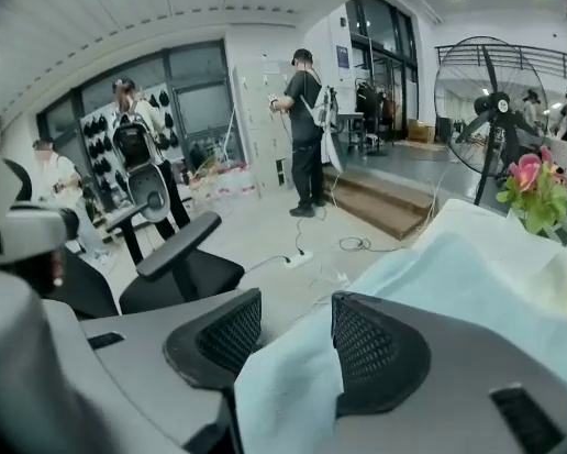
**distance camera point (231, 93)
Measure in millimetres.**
Roughly 2121 millimetres.

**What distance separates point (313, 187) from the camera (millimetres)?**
It's roughly 1796 millimetres from the lens.

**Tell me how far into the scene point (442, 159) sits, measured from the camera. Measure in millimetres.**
It's about 1963 millimetres away.

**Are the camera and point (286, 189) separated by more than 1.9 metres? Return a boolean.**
true

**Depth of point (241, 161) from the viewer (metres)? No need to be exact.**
It's roughly 2.71 metres from the lens.

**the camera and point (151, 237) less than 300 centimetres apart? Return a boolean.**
true

